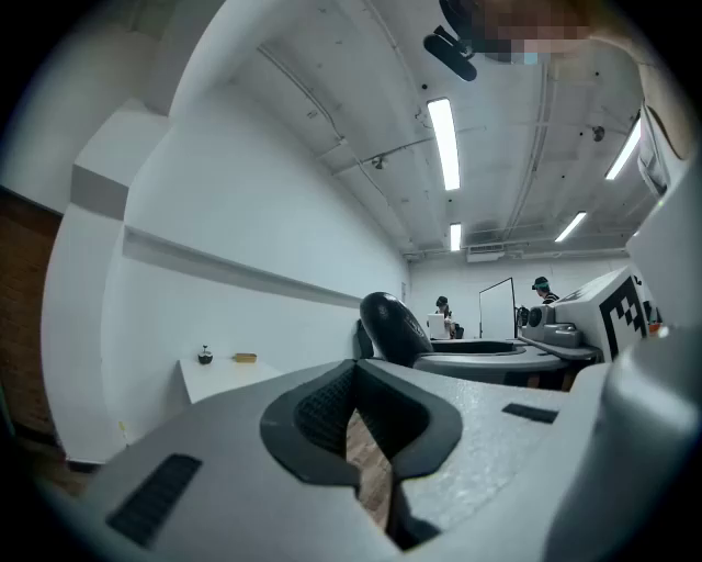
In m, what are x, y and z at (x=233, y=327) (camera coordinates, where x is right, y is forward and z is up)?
(-0.932, 1.109, -0.375)

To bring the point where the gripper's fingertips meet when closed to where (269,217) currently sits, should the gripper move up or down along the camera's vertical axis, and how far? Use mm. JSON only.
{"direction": "up", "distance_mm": 583}

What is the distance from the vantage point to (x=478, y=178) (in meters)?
2.031

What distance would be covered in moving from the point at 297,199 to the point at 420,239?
11.017 ft

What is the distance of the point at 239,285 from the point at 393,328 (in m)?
1.414

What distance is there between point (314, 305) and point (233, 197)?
1.326 meters

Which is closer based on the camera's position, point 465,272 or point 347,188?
point 347,188

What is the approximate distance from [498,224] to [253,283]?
4619 millimetres

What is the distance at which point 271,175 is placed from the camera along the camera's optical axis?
1.287m

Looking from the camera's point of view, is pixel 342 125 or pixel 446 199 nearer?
pixel 342 125

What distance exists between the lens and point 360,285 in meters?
2.475

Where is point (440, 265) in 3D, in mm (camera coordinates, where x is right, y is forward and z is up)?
(2608, 4587, 436)

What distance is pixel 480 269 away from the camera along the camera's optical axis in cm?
400.7

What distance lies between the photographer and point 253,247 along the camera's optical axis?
116.6 centimetres

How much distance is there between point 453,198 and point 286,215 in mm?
2827

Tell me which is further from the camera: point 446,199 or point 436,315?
point 446,199

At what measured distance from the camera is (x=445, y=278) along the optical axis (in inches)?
175.22

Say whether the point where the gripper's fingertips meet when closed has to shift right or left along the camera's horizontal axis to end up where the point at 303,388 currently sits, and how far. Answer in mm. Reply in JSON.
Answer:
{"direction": "left", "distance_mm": 31}

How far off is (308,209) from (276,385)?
186.4 cm

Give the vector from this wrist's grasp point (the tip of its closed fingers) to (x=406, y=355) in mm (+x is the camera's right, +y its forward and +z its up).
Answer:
(33, 8, -5)

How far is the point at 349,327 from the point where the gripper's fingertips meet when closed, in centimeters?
236.8

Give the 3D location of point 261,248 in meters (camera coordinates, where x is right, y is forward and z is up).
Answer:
(-0.727, 1.222, 0.250)

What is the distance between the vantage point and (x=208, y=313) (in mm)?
969

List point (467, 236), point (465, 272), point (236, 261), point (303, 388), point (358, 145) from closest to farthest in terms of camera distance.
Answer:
1. point (303, 388)
2. point (236, 261)
3. point (358, 145)
4. point (467, 236)
5. point (465, 272)

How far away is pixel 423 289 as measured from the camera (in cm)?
468.6

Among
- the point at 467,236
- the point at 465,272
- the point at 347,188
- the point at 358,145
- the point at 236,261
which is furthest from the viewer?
the point at 465,272

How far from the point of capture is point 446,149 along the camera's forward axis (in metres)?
1.314
